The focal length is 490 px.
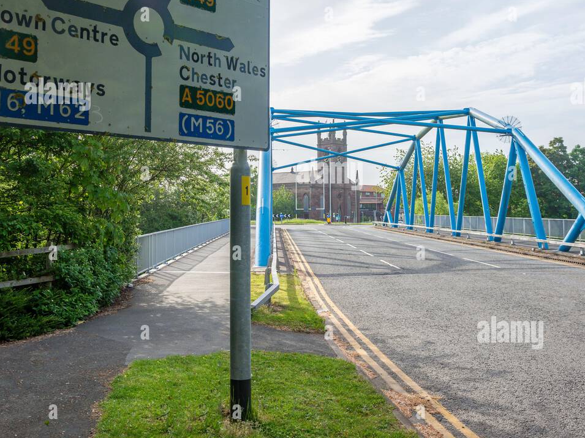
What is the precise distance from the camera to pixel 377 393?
541 cm

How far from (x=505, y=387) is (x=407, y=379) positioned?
118 centimetres

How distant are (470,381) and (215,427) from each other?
3.25 meters

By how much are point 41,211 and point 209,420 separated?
6022mm

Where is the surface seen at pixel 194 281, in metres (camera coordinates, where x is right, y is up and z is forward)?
(-2.73, -1.74, 14.05)

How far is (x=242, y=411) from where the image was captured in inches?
182

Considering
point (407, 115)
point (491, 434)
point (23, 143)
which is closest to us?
point (491, 434)

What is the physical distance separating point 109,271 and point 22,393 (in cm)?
540

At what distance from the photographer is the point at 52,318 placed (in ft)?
27.2

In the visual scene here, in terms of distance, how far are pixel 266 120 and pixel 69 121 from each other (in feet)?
5.86

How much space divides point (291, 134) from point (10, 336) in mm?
22560

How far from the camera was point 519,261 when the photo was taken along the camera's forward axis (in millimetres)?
19019

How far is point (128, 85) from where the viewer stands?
12.3 ft

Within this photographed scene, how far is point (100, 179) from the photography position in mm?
9431

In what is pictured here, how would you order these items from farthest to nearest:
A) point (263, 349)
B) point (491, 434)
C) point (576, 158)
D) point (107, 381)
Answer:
point (576, 158)
point (263, 349)
point (107, 381)
point (491, 434)

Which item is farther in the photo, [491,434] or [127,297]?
[127,297]

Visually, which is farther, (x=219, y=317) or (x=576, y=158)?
(x=576, y=158)

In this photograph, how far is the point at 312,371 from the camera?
617 centimetres

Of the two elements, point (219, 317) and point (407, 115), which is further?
point (407, 115)

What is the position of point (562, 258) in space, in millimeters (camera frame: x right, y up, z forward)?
(10939, -1606, 19063)

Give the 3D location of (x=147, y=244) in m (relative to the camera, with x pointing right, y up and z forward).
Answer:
(-4.44, -0.77, 15.52)

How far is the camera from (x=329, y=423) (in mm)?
4562

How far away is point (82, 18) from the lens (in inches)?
136
